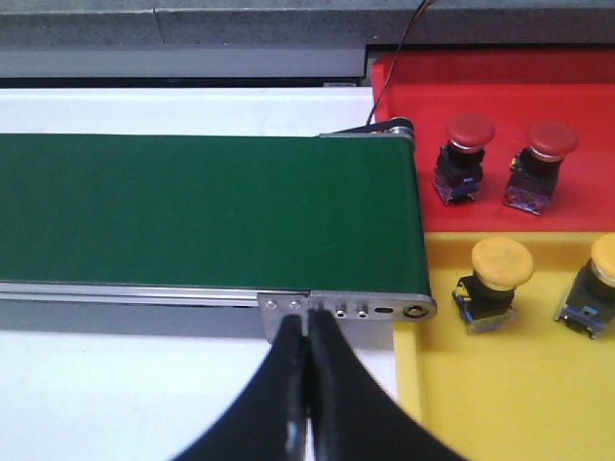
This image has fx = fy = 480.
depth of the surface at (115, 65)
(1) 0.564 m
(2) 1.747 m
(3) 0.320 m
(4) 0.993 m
1
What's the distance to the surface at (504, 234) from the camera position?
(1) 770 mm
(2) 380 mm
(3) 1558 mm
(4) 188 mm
2
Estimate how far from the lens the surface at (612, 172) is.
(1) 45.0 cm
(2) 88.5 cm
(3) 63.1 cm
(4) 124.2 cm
1
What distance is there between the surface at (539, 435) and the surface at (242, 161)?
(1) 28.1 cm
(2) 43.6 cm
1
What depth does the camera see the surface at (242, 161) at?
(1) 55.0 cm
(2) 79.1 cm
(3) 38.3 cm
3
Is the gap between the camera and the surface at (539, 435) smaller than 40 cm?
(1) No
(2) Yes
2
